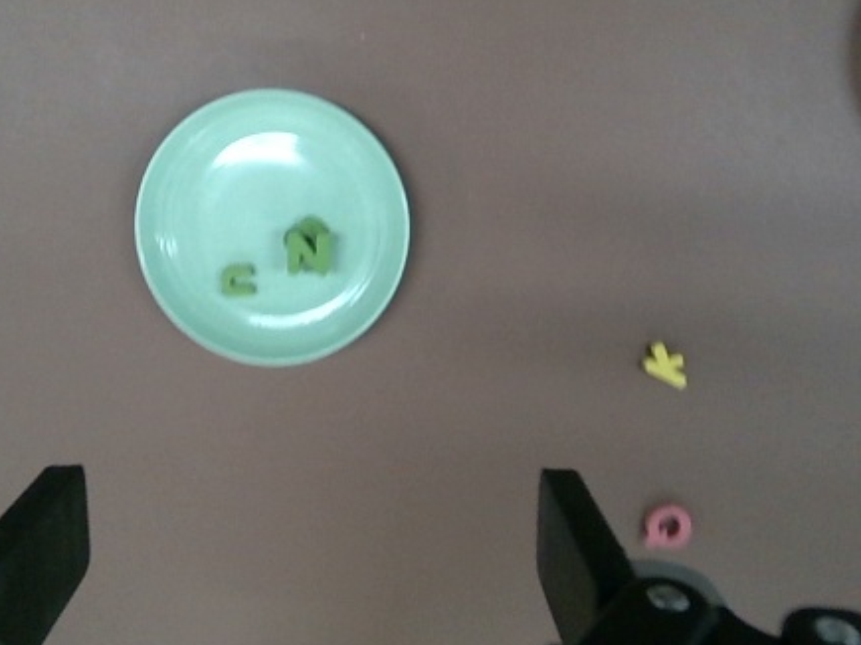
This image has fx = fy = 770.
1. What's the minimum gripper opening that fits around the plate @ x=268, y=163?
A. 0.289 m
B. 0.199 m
B
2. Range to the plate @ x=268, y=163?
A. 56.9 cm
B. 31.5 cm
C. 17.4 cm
A
